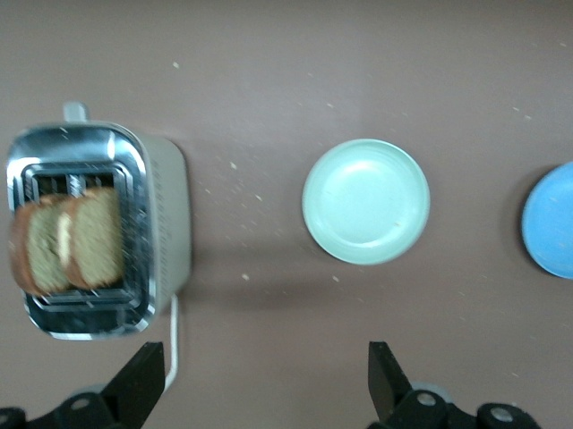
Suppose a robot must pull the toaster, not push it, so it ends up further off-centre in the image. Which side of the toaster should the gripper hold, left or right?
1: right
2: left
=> 2
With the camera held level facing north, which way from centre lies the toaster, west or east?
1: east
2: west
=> 2
